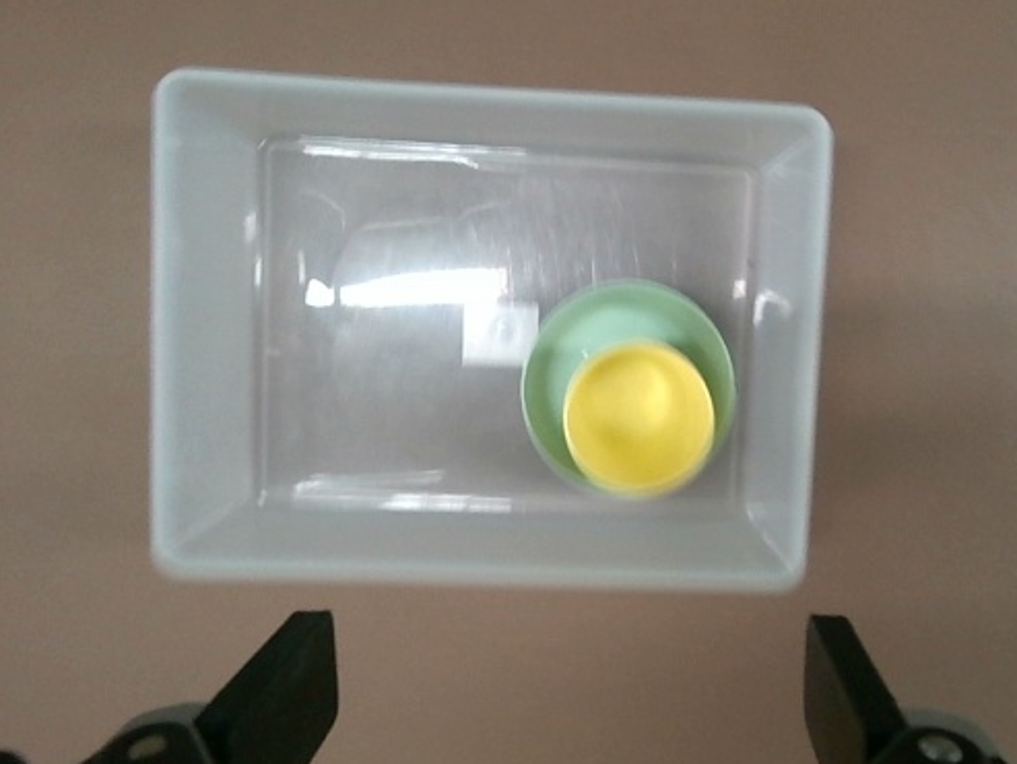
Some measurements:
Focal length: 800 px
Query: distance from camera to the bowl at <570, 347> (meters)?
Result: 0.442 meters
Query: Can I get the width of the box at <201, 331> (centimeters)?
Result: 32.3 centimeters
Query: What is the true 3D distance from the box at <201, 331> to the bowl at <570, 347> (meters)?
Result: 0.192 meters
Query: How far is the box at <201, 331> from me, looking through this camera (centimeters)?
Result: 41.3 centimeters
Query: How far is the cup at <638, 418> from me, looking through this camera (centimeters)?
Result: 42.2 centimeters
